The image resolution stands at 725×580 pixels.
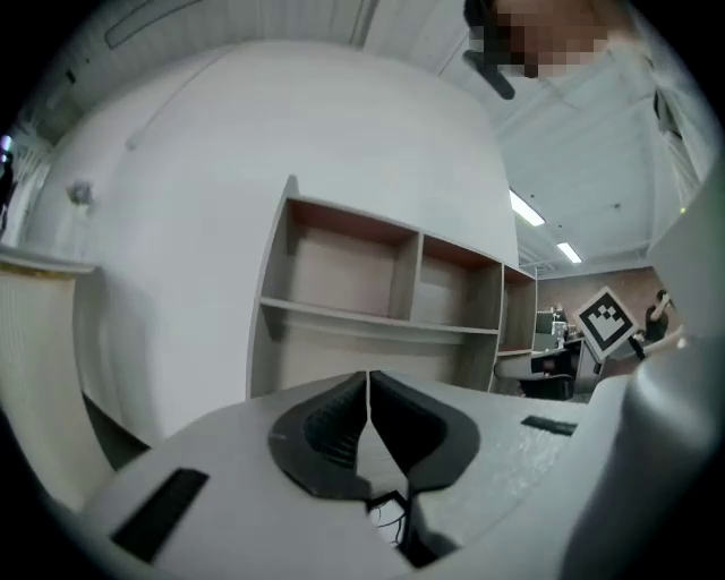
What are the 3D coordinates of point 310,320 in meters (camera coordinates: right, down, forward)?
(-0.137, 0.082, 0.432)

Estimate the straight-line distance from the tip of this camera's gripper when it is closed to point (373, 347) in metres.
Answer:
0.379

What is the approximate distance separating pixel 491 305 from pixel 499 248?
43.7 cm

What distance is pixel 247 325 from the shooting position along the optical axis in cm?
41.6

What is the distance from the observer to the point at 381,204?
56.3 cm

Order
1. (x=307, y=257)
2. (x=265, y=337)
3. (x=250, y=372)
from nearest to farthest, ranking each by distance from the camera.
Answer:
(x=250, y=372), (x=265, y=337), (x=307, y=257)

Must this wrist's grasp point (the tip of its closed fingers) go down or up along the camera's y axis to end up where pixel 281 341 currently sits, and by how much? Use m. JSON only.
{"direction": "down", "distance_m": 0.084}

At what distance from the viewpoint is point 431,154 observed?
26.06 inches

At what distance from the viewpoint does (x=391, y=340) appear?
19.14 inches

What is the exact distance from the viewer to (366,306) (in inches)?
18.88

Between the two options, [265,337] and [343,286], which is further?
[343,286]

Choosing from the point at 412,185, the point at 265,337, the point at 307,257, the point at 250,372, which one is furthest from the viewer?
the point at 412,185

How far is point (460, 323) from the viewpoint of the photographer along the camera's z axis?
561mm

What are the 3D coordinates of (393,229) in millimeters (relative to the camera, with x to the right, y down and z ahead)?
(78, -154, 423)

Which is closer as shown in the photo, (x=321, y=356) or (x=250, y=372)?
(x=250, y=372)

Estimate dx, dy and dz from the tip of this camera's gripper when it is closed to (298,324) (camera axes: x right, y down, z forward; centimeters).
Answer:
(-17.7, 4.0, 31.4)

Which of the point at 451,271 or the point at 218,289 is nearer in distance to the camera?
the point at 218,289

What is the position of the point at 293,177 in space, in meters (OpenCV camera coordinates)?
(-0.163, -0.264, 0.345)

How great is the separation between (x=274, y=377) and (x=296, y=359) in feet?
0.262

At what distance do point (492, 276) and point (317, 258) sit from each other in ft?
1.851

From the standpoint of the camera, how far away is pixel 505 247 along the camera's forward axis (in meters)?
0.738

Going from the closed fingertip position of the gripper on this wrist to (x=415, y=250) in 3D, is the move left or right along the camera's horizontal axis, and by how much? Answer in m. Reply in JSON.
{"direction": "right", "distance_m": 0.121}

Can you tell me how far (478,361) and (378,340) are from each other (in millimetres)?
340

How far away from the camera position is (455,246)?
0.458 metres

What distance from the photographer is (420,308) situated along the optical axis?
0.521 m

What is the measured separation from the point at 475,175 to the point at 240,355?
51.31 inches

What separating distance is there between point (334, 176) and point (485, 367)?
2.633ft
